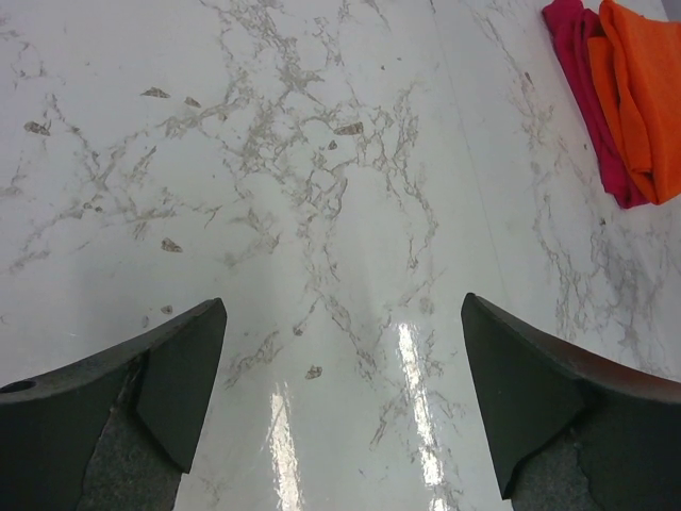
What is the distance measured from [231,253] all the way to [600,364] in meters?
0.188

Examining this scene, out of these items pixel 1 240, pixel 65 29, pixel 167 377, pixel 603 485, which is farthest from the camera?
pixel 65 29

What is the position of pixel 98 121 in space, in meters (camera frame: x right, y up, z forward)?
(-0.132, 0.072, 0.219)

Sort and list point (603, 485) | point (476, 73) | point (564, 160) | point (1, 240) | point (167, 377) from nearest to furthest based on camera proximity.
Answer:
1. point (603, 485)
2. point (167, 377)
3. point (1, 240)
4. point (476, 73)
5. point (564, 160)

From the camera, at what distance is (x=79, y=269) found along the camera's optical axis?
197mm

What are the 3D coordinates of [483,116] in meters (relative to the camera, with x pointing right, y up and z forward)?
(0.122, 0.125, 0.370)

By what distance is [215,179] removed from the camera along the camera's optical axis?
0.240 m

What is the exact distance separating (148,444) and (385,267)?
0.662 ft

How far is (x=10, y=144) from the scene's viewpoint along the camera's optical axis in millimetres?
198

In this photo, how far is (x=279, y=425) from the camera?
0.220m

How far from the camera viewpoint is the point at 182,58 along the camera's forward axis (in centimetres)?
25.1

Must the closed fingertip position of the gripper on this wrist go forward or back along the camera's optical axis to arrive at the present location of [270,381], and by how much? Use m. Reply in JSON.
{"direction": "forward", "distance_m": 0.075}

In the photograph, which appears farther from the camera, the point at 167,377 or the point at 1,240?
the point at 1,240

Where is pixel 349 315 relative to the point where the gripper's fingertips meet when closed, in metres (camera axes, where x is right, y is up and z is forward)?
(0.003, -0.017, 0.108)

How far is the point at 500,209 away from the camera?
347mm

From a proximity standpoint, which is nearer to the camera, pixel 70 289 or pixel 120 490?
pixel 120 490

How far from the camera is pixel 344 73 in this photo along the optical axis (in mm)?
308

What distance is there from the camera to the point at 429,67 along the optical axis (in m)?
0.354

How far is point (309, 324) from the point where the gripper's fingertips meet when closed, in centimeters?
9.8

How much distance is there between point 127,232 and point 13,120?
0.246 feet

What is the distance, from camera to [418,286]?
0.940 feet

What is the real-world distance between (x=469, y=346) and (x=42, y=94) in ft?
0.781

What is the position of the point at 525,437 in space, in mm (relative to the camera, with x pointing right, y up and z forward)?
(42, -43, 98)

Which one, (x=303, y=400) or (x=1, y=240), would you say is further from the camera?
(x=303, y=400)

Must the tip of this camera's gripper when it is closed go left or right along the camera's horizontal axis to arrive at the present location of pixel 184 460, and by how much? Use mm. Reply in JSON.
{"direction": "left", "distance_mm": 43}

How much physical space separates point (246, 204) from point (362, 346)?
0.110 metres

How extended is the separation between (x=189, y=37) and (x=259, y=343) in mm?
193
